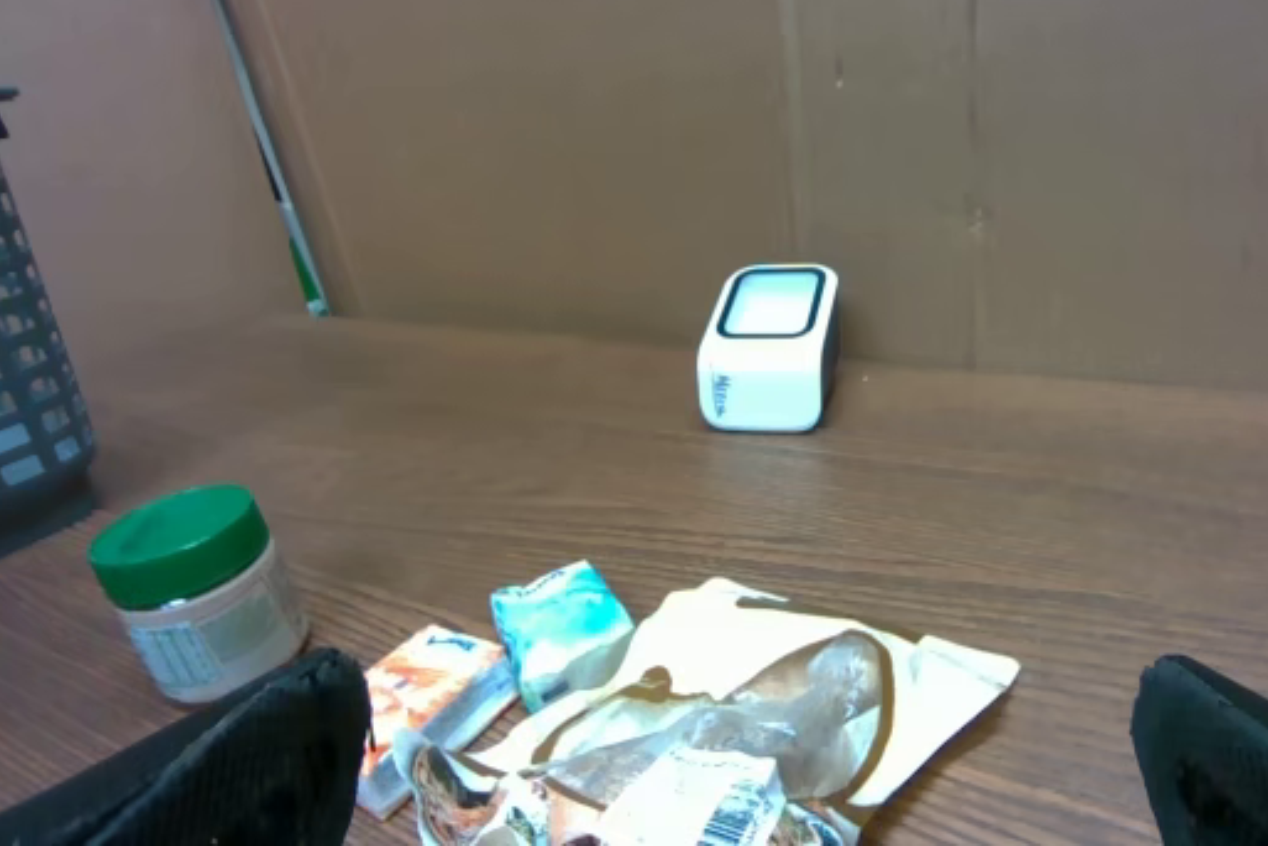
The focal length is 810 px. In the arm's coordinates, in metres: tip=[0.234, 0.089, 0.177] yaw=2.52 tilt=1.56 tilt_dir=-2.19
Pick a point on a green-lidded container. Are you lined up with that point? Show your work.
Green-lidded container: at (184, 560)
Where the gripper would land if it went straight down: below the picture
Gap right in the picture ≈ -0.265 m
Gap up in the picture ≈ 0.210 m
Picture right, in the arm's axes = (cos(yaw), sin(yaw)) = (cos(2.52), sin(2.52)) = (-0.813, 0.582)
Picture up, in the arm's axes = (-sin(yaw), cos(yaw)) = (-0.582, -0.813)
Move = gap right × picture right + gap up × picture up = -0.265 × (-0.813, 0.582) + 0.210 × (-0.582, -0.813) = (0.093, -0.325) m
Target = tip + move = (0.234, 0.089) + (0.093, -0.325) = (0.327, -0.236) m
Distance to move = √(0.093² + (-0.325)²) = 0.338 m
Lined up (within 0.02 m)? 0.338 ≥ 0.02, so no
